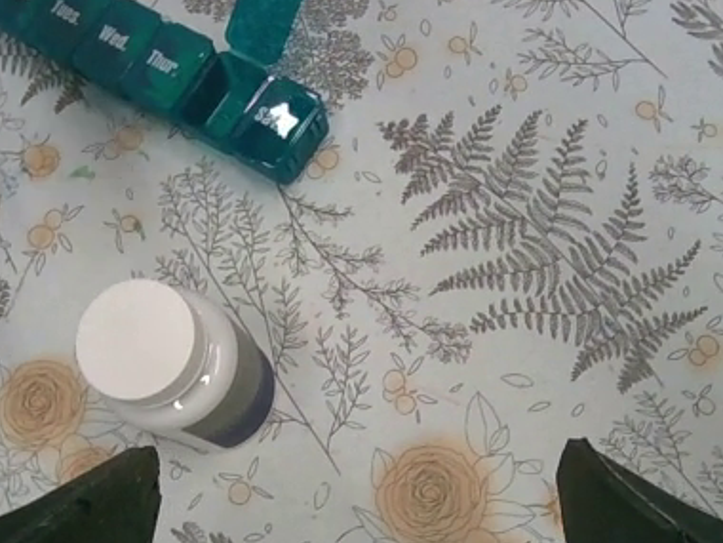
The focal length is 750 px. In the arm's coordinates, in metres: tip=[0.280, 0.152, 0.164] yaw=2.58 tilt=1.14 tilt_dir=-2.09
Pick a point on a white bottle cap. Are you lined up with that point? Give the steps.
White bottle cap: at (143, 341)
Spot straight below the gripper: (401, 516)
Error right in the image ~ -0.073 m
Error up in the image ~ 0.047 m
Image right, in the arm's axes = (cos(yaw), sin(yaw)) = (cos(2.58), sin(2.58)) = (-0.846, 0.533)
Image up, in the arm's axes = (-sin(yaw), cos(yaw)) = (-0.533, -0.846)
Move = error right * image right + error up * image up = -0.073 * (-0.846, 0.533) + 0.047 * (-0.533, -0.846) = (0.037, -0.079) m
New position = tip + move = (0.280, 0.152) + (0.037, -0.079) = (0.317, 0.073) m
Distance to move = sqrt(0.037**2 + (-0.079)**2) = 0.087 m
Lined up (within 0.02 m)? 0.087 >= 0.02, so no
